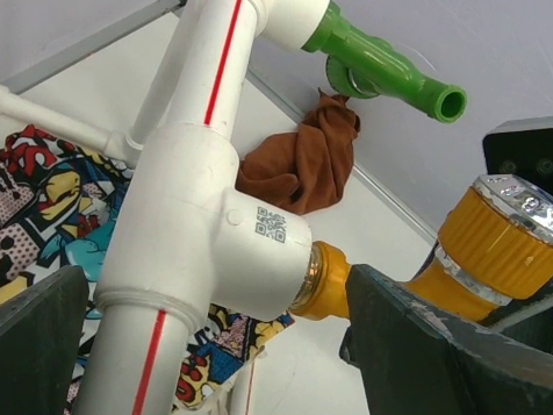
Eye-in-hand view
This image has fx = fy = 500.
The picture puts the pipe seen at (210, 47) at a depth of 20.1 centimeters.
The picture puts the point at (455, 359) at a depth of 8.5 centimeters.
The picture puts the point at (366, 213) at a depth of 76.6 centimeters.
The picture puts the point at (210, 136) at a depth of 16.9 centimeters.
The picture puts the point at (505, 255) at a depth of 18.6 centimeters.
